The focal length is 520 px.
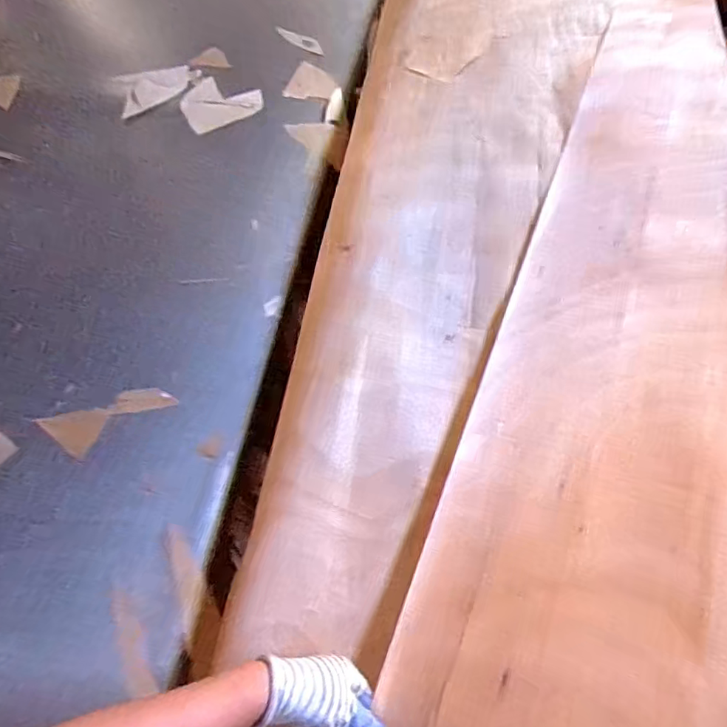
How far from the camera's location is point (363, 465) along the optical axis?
0.650 meters

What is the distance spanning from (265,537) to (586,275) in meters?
0.546

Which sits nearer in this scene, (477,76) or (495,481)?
(495,481)

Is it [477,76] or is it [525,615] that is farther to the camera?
[477,76]

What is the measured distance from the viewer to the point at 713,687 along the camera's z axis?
397 millimetres

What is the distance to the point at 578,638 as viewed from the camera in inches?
18.45

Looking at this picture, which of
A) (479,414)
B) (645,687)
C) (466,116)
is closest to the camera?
(645,687)

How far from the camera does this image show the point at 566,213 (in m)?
0.798

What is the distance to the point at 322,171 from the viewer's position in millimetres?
1212

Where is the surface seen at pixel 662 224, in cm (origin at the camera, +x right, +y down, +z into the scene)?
(41.7, -19.4, 72.9)

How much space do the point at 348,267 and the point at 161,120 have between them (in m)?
0.774

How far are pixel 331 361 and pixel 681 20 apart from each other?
1054 millimetres

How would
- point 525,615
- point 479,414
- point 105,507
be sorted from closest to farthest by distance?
point 525,615, point 479,414, point 105,507

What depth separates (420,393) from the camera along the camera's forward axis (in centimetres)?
69.6

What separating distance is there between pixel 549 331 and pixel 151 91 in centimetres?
116.0

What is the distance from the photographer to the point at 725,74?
92.2 cm

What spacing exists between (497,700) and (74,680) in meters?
0.602

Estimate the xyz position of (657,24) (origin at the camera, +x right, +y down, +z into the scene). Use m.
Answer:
(0.603, -0.696, 1.074)

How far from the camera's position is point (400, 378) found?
0.702 metres

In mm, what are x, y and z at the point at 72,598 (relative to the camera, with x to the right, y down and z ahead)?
(-398, 321, 716)

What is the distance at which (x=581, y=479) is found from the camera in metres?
0.563

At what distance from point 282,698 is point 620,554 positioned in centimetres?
33.2

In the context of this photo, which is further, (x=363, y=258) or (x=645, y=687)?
(x=363, y=258)
